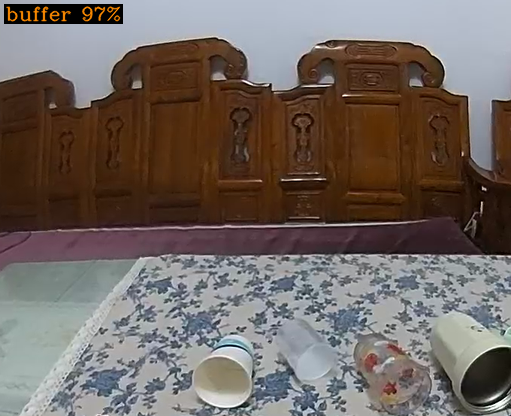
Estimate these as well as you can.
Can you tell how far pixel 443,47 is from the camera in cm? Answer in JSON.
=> {"result_cm": 155}
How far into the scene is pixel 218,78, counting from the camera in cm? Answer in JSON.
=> {"result_cm": 167}
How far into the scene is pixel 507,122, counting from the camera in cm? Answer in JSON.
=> {"result_cm": 152}
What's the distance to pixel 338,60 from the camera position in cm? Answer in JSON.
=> {"result_cm": 159}
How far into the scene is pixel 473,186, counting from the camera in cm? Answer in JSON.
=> {"result_cm": 143}
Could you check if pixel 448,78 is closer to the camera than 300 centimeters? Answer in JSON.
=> {"result": true}
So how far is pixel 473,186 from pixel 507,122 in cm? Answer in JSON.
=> {"result_cm": 34}
